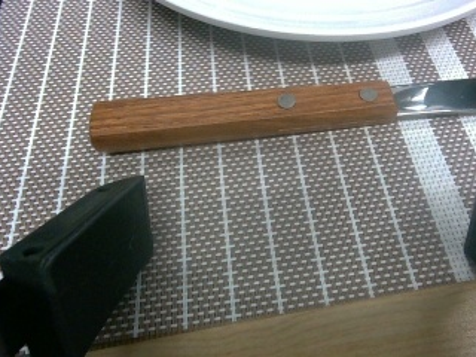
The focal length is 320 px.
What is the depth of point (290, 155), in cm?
10.9
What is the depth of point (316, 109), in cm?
10.5
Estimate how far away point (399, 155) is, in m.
0.109
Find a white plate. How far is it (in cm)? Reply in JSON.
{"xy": [311, 20], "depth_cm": 11.9}
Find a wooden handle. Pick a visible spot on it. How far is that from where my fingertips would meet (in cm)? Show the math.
Where the fingertips would meet: at (305, 200), depth ≈ 11.4 cm
Wooden handle: at (145, 122), depth ≈ 10.1 cm
Forward = object depth - fingertip depth = 10.1 - 11.4 = -1.3 cm
Right of the fingertips ≈ -5.1 cm
Down from the fingertips ≈ -2.5 cm
Total distance = √(forward² + right² + down²) = √((-1.3)² + (-5.1)² + (-2.5)²) = 5.8 cm
